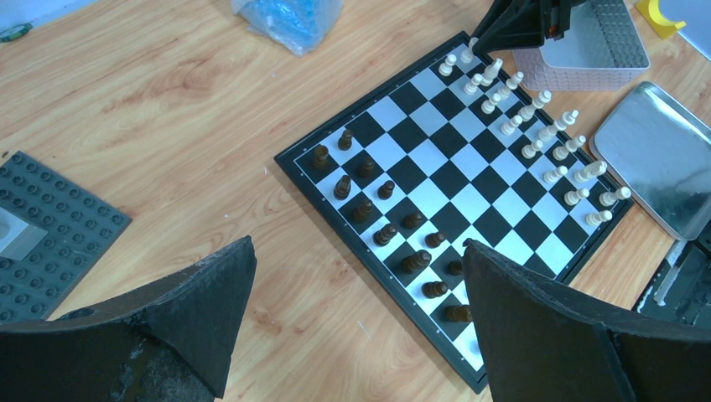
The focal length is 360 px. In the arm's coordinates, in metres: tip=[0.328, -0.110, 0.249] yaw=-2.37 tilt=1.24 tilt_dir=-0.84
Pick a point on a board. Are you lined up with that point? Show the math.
Board: at (435, 144)
Spot straight below the gripper: (327, 299)
Error right in the image ~ 0.119 m
Error up in the image ~ 0.178 m
Image right, in the arm's axes = (cos(yaw), sin(yaw)) = (cos(-2.37), sin(-2.37)) = (-0.717, -0.697)
Image up, in the arm's axes = (-sin(yaw), cos(yaw)) = (0.697, -0.717)
Move = error right * image right + error up * image up = 0.119 * (-0.717, -0.697) + 0.178 * (0.697, -0.717) = (0.039, -0.211) m
Target = tip + move = (0.328, -0.110) + (0.039, -0.211) = (0.367, -0.321) m
Length of the move = sqrt(0.039**2 + (-0.211)**2) = 0.215 m
Lined up (within 0.02 m)? 0.215 >= 0.02, so no
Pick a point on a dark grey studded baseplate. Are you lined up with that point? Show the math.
Dark grey studded baseplate: at (43, 198)
Spot straight below the gripper: (327, 299)
Error right in the image ~ -0.277 m
Error up in the image ~ 0.085 m
Image right, in the arm's axes = (cos(yaw), sin(yaw)) = (cos(-2.37), sin(-2.37)) = (-0.717, -0.697)
Image up, in the arm's axes = (-sin(yaw), cos(yaw)) = (0.697, -0.717)
Move = error right * image right + error up * image up = -0.277 * (-0.717, -0.697) + 0.085 * (0.697, -0.717) = (0.258, 0.132) m
Target = tip + move = (0.328, -0.110) + (0.258, 0.132) = (0.586, 0.022) m
Length of the move = sqrt(0.258**2 + 0.132**2) = 0.290 m
Lined up (within 0.02 m)? 0.290 >= 0.02, so no
